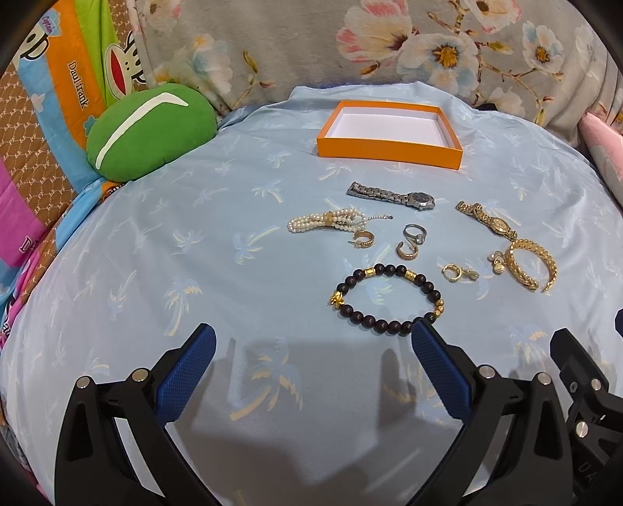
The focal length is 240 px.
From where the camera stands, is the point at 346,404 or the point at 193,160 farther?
the point at 193,160

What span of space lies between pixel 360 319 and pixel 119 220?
38.5 centimetres

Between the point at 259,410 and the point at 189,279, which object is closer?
the point at 259,410

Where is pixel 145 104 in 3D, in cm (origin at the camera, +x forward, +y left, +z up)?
(39.5, 40.8, 36.4)

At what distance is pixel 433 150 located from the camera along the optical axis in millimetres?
266

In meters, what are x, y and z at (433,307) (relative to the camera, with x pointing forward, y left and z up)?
(0.140, -0.080, -0.036)

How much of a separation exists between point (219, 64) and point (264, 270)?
0.586 m

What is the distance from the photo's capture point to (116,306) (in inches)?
6.64

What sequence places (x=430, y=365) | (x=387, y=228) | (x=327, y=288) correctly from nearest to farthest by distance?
(x=430, y=365) < (x=327, y=288) < (x=387, y=228)

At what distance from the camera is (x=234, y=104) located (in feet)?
1.761

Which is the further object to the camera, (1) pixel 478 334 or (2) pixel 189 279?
(2) pixel 189 279

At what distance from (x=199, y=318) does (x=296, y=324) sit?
0.073 m

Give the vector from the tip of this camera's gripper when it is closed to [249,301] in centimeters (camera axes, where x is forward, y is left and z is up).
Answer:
(3.2, 4.4, 0.1)

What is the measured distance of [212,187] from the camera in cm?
30.5

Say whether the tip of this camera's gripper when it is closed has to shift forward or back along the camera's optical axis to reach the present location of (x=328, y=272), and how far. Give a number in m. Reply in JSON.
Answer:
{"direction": "forward", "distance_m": 0.043}

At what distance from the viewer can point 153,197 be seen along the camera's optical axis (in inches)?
12.62

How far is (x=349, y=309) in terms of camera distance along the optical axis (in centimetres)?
14.4

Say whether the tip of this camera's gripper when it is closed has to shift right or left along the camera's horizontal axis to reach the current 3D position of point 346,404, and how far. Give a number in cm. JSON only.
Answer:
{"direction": "right", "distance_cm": 1.8}

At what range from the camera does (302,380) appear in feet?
0.393

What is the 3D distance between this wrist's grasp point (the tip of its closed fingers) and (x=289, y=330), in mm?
24

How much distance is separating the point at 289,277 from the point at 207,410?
0.109 meters

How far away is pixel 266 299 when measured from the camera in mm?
162

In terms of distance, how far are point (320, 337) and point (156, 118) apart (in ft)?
1.915

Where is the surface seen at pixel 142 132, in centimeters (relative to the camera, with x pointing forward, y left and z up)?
(39.1, 38.4, 27.1)

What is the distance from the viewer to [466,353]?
0.113 m

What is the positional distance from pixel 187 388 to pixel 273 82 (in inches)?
24.88

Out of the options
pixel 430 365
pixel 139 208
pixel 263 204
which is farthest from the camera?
pixel 139 208
